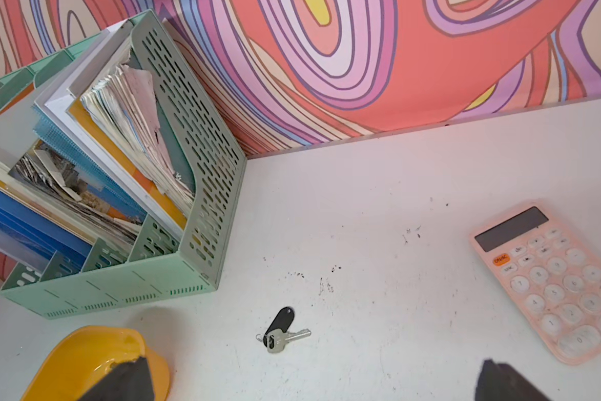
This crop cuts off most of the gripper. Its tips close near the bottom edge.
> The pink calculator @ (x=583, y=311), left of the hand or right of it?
Right.
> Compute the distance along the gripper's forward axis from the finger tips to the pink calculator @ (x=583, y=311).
17.3 centimetres.
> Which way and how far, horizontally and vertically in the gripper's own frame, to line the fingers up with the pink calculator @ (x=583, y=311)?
Right 23.9 centimetres, down 14.5 centimetres.
